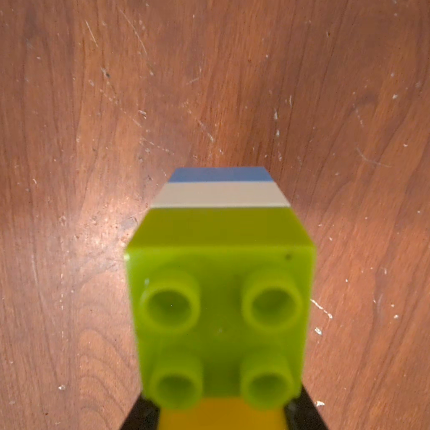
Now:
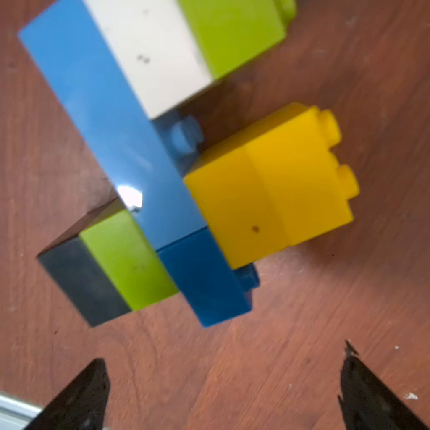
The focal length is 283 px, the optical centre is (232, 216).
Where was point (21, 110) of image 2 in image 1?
out of view
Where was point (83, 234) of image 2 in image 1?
moved
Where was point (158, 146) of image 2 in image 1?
moved
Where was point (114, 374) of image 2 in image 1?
out of view
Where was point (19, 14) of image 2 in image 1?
out of view
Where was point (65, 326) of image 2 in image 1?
[52, 407]
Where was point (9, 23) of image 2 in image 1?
out of view
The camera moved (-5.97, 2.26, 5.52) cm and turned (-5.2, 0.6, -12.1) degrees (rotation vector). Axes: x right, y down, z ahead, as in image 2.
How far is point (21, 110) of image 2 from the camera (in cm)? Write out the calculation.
Same point in image 1: out of view, so can't triangulate
Depth: about 10.6 cm
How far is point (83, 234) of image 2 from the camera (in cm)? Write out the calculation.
Same point in image 1: it moved, so can't triangulate
Depth: about 8.6 cm
